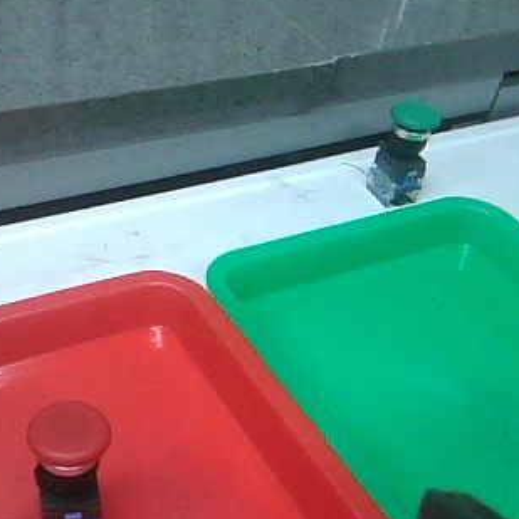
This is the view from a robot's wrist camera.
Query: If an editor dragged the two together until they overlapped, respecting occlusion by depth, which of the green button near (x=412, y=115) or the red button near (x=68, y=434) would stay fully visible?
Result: the red button
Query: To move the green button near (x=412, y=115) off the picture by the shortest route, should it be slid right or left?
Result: right
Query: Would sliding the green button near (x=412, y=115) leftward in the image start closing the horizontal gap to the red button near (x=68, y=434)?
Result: yes
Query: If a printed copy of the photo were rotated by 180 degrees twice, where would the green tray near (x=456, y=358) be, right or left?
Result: right
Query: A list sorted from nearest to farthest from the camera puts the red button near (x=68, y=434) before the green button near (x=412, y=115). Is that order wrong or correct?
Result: correct
